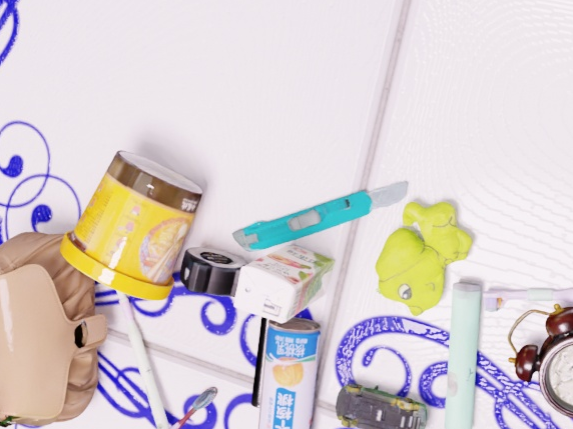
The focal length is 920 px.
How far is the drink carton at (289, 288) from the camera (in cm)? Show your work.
Opposite edges: (240, 267), (315, 296)
Actual size across the view ≈ 7.4 cm
Size in the image = √((315 - 240)² + (296 - 267)²) = 80 px
Distance = focal length · actual size / size in the image = 920 · 7.4 / 80 = 85.1 cm
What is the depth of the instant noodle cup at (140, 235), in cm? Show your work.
Opposite edges: (163, 166), (107, 286)
Actual size across the view ≈ 13.2 cm
Size in the image = √((163 - 107)² + (286 - 166)²) = 132 px
Distance = focal length · actual size / size in the image = 920 · 13.2 / 132 = 92.0 cm
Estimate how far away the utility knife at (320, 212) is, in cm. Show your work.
Opposite edges: (237, 242), (406, 192)
Actual size across the view ≈ 17.0 cm
Size in the image = √((406 - 237)² + (242 - 192)²) = 176 px
Distance = focal length · actual size / size in the image = 920 · 17.0 / 176 = 88.9 cm
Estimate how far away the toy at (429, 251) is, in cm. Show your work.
Opposite edges: (450, 203), (391, 300)
Actual size across the view ≈ 10.5 cm
Size in the image = √((450 - 391)² + (300 - 203)²) = 114 px
Distance = focal length · actual size / size in the image = 920 · 10.5 / 114 = 84.7 cm
